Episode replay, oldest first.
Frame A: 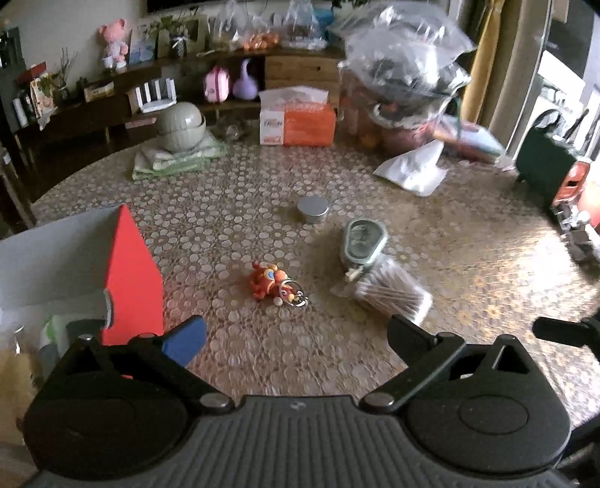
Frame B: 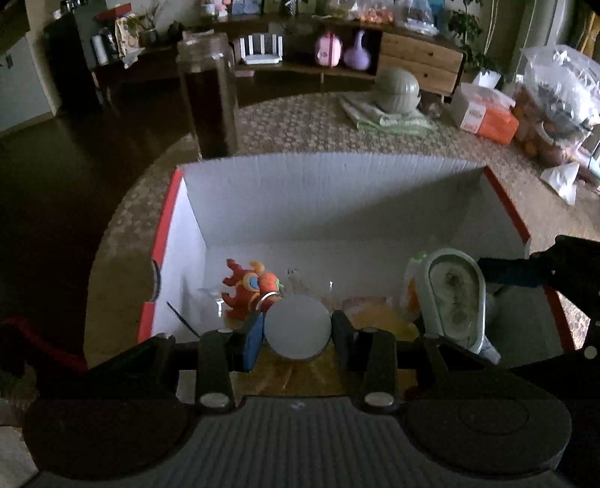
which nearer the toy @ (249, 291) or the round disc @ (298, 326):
the round disc
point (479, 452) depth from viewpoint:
3.7 cm
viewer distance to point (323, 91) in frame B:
150.3 cm
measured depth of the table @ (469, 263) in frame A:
32.0 cm
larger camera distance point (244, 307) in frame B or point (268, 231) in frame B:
point (268, 231) in frame B
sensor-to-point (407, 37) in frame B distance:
111.7 cm
